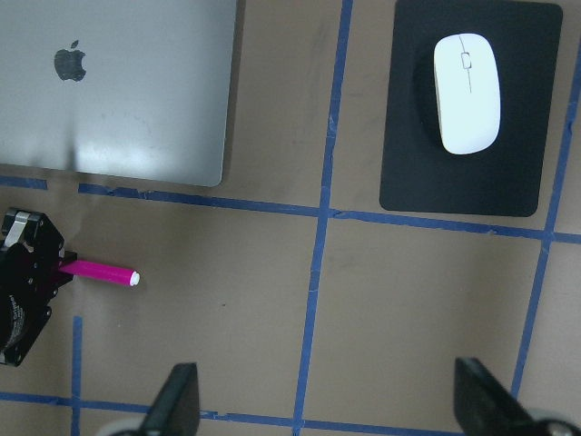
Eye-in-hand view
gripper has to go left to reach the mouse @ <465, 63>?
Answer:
Nope.
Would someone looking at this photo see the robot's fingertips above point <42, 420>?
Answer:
Yep.
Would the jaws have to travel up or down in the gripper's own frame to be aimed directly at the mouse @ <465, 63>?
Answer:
Up.
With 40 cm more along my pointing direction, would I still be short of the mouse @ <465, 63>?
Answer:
Nope.
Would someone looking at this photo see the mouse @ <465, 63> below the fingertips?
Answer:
Nope.
